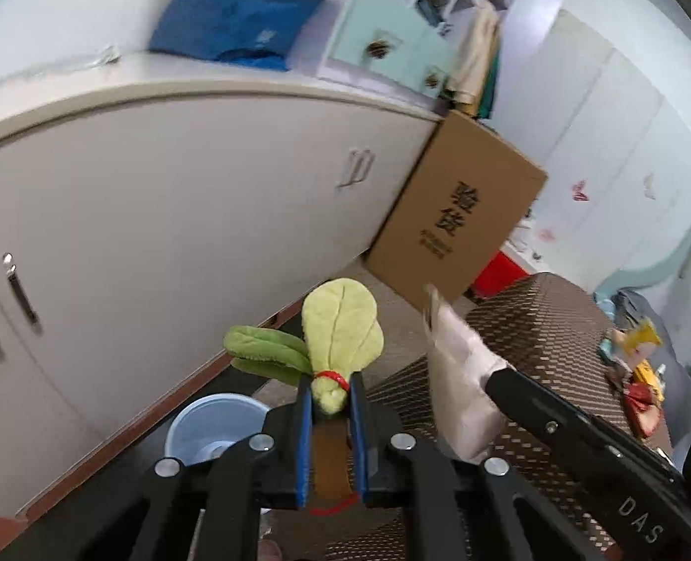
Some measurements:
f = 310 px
### What's the distance from my viewpoint to the spot at (446, 250)? Give it in inches. Say it as you would aloud.
Forty-seven inches

### Out of the spot at (81, 187) and the spot at (282, 261), which one is the farther away?
The spot at (282, 261)

### Which is farther from the spot the photo was taken from, the spot at (295, 103) or the spot at (201, 290)?
The spot at (201, 290)

### The spot at (328, 131) is how far from the spot at (282, 261)? Give it in inches. Say it as you would aloud.
Thirteen inches

### what is distance between the spot at (446, 250) and the spot at (487, 245)
Give it in inches. Say it as you would aloud.
Seven inches

### Depth reading at the spot at (487, 245)? Give it in inches. Say it as you would aloud.
Forty-four inches

### I want to know how far the spot at (328, 131) is from the camera. Give it in inches. Say it as you would aloud.
Twenty-one inches

